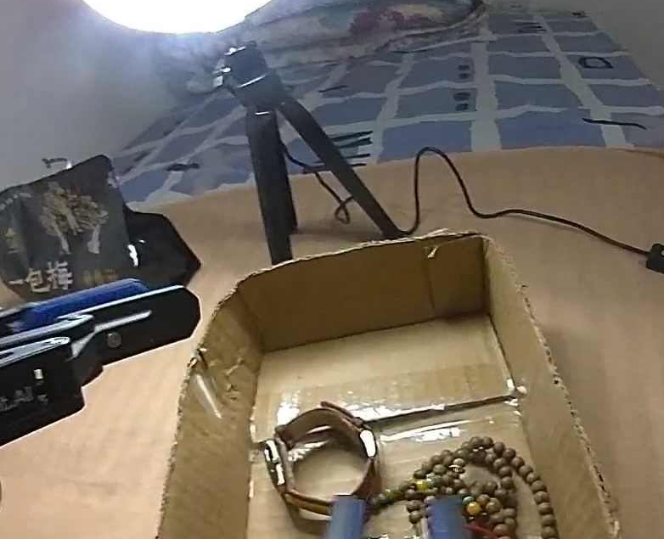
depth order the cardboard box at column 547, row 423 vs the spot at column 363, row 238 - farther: The spot at column 363, row 238
